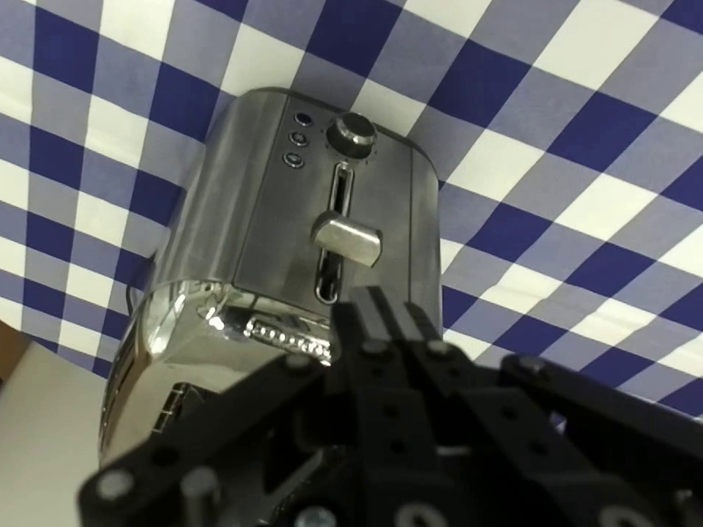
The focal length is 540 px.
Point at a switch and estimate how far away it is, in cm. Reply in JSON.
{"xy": [346, 239], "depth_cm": 24.0}
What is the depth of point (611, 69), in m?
0.292
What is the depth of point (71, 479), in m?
0.877
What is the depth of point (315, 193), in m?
0.266
